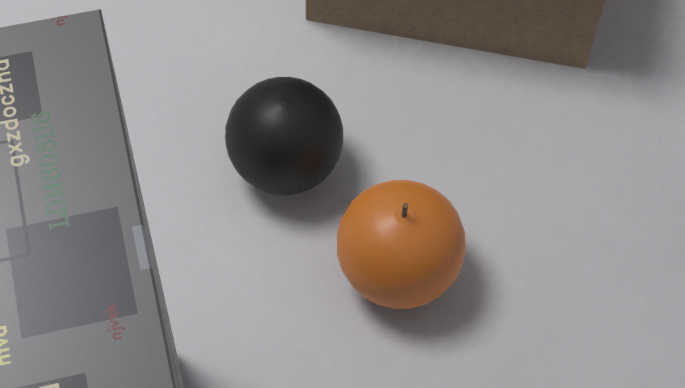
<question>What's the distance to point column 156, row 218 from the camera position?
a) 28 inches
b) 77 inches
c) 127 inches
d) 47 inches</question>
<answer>a) 28 inches</answer>
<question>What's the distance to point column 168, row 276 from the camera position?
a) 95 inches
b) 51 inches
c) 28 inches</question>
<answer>c) 28 inches</answer>
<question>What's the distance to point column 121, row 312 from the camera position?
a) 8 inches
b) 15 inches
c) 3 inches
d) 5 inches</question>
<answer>b) 15 inches</answer>
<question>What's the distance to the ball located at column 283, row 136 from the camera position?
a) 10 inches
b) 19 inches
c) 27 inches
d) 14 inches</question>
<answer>c) 27 inches</answer>
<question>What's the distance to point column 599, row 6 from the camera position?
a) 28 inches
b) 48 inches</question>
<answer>a) 28 inches</answer>
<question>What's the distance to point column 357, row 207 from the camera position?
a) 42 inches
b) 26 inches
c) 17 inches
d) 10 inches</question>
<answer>b) 26 inches</answer>
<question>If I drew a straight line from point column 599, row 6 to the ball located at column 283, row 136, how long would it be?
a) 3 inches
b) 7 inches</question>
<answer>b) 7 inches</answer>
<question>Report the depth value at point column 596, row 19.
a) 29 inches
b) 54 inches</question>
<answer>a) 29 inches</answer>
